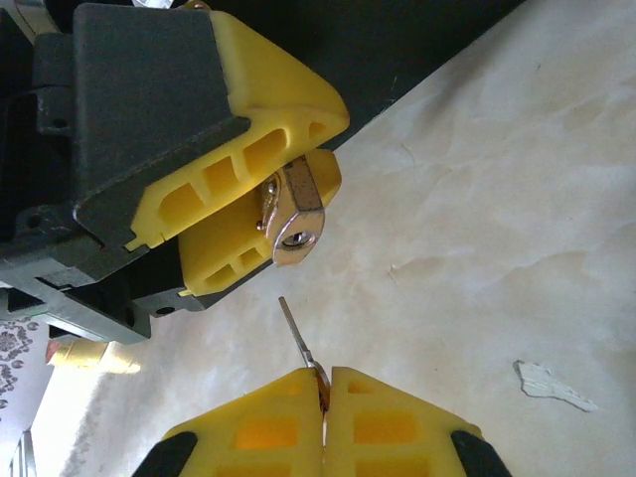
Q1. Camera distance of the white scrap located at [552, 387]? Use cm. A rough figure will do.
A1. 8 centimeters.

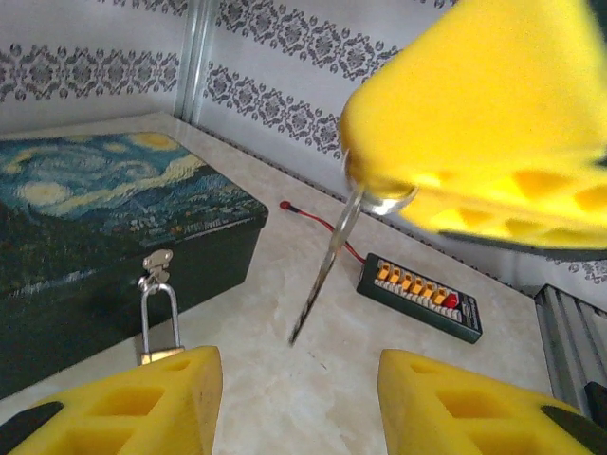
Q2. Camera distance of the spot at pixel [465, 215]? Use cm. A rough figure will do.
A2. 8 centimeters.

